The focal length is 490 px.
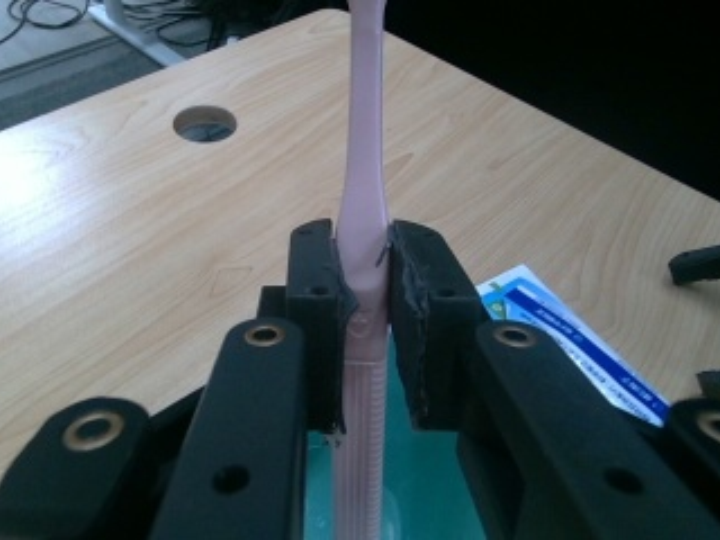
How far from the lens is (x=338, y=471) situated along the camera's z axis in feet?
0.340

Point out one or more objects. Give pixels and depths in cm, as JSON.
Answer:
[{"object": "toothbrush", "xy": [361, 203], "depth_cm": 9.7}, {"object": "worktop", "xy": [55, 226], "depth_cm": 28.9}]

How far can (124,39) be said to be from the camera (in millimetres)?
1474

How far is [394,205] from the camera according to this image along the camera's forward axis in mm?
349

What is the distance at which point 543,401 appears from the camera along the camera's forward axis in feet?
0.208

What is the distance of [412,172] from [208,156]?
6.02 inches

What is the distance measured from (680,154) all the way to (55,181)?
1.981 feet

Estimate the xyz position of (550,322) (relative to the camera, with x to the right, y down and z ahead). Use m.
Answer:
(0.106, 0.030, 0.281)

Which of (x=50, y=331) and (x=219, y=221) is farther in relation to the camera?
(x=219, y=221)

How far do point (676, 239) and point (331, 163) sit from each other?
0.263 metres

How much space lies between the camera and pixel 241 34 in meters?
1.494

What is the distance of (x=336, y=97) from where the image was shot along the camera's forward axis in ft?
1.383

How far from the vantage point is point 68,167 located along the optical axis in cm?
32.1

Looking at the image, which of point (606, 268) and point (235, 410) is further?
point (606, 268)

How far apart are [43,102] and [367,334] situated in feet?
4.905

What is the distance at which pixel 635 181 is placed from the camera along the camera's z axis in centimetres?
41.5

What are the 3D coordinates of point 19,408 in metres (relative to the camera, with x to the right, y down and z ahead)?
(-0.162, 0.066, 0.221)
